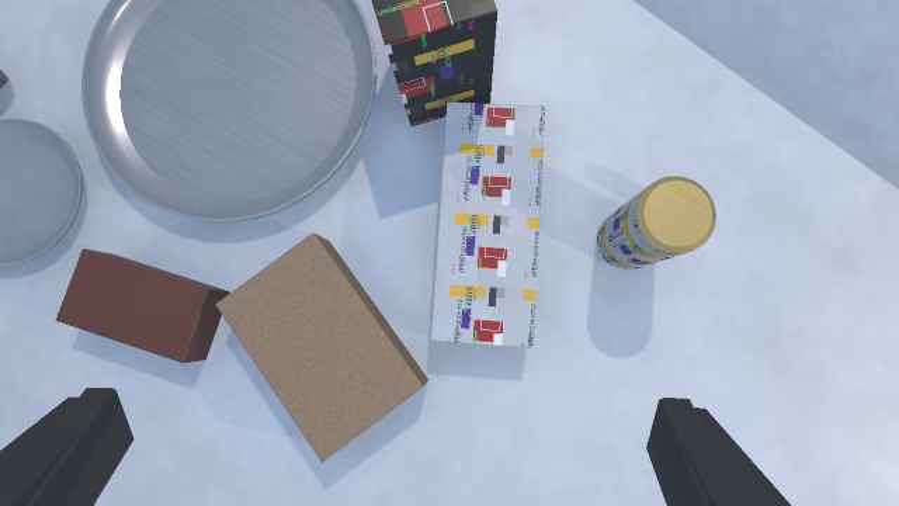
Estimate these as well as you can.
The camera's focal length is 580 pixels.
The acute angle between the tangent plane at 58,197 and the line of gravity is 90 degrees.
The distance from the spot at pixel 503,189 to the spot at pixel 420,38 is 14 cm.
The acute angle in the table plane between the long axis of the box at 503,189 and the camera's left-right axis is 86 degrees.
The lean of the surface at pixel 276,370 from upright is 90 degrees.
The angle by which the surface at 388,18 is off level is 0 degrees.
